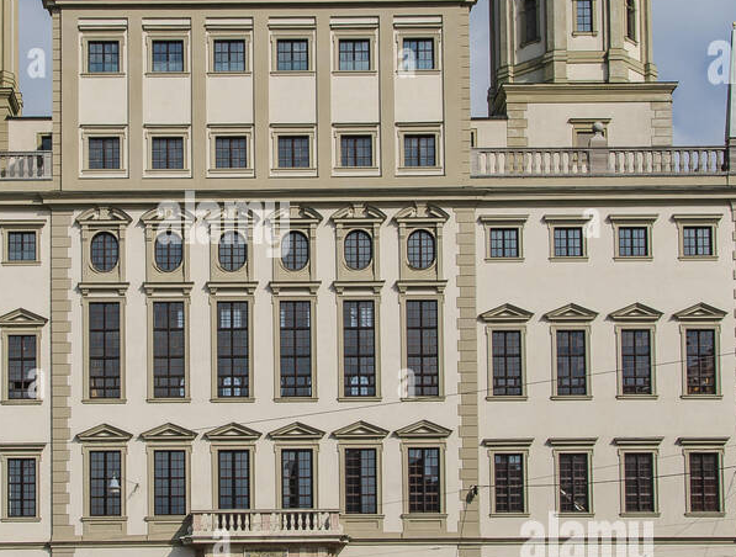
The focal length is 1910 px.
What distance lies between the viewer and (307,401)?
60.9 metres

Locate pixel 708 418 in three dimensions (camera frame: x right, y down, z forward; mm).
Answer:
(10804, 4459, 61768)

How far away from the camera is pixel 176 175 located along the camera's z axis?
6175 cm

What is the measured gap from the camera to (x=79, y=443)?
197ft

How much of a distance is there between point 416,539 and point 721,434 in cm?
1032

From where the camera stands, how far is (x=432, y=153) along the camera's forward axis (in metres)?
62.7

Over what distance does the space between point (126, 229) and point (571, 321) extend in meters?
14.6

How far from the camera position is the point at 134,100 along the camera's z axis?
62.1 m

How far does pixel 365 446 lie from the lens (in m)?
60.8

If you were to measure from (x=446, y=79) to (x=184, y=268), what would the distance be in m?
10.6

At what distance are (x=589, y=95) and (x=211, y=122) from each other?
13.7 meters

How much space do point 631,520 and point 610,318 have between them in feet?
21.1

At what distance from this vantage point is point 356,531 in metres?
60.3

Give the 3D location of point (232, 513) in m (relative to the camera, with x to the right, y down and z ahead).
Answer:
(-4.22, 7.32, 59.27)

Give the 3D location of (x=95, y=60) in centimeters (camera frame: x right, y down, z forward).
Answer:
(-896, -717, 6236)

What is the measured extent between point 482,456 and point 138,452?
35.9ft

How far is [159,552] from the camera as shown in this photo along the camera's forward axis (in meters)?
59.7

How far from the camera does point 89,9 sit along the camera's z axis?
205 ft
